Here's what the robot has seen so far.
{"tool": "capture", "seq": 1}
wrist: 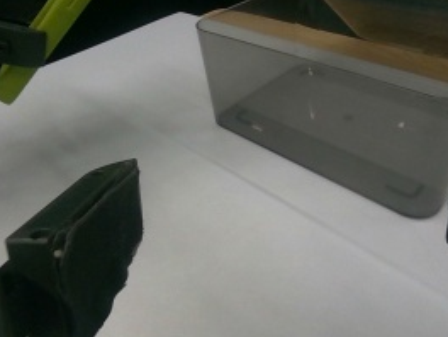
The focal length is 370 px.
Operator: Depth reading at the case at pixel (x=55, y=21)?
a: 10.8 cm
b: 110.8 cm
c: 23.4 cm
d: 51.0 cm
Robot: c
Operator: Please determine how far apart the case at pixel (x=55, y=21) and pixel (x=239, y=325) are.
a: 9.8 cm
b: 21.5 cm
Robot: b
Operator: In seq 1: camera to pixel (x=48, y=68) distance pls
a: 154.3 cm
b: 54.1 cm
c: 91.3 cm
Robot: b
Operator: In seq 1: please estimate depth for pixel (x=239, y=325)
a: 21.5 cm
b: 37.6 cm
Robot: a
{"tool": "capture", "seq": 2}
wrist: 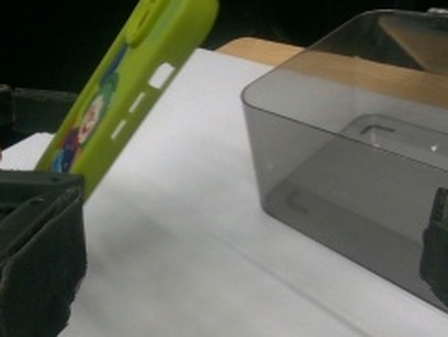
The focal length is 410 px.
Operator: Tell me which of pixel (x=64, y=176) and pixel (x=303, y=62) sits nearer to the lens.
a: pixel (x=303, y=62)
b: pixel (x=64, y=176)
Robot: b
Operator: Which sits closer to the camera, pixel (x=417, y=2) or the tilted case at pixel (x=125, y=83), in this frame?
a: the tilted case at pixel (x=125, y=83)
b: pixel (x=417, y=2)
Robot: a
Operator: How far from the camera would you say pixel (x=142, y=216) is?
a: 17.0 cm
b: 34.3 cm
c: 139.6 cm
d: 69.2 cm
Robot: b
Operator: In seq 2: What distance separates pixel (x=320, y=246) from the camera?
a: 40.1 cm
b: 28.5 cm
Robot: b
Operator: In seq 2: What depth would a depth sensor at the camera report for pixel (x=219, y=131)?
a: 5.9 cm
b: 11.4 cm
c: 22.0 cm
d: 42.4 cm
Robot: d
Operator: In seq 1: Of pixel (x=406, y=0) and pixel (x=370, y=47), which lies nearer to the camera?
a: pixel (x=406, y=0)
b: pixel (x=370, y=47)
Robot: a
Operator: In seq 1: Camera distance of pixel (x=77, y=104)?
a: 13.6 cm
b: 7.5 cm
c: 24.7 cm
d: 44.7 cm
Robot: d
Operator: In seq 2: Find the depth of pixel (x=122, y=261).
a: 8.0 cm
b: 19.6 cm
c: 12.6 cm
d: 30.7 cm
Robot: d
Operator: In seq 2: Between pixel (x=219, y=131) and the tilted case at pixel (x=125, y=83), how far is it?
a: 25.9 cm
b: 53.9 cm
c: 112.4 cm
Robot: a
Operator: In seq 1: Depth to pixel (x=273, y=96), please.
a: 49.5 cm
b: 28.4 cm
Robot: b
